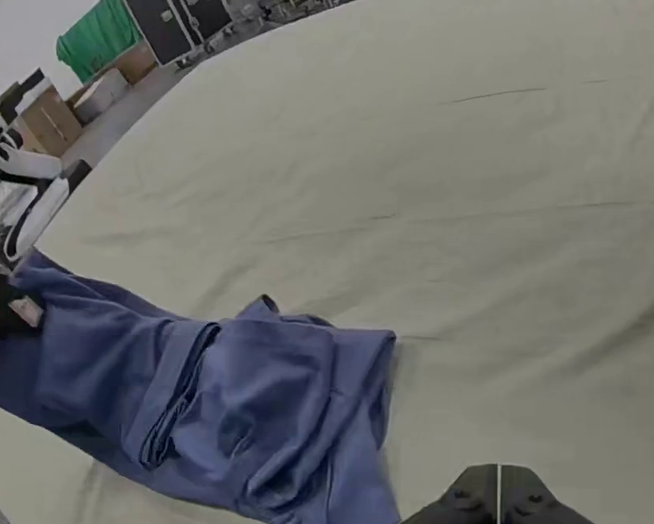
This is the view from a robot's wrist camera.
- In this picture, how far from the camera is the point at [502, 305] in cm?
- 30.0 cm
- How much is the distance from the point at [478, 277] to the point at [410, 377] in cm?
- 9.4 cm
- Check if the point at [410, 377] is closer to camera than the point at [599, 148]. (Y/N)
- Y
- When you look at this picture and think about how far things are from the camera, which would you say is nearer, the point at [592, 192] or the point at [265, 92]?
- the point at [592, 192]
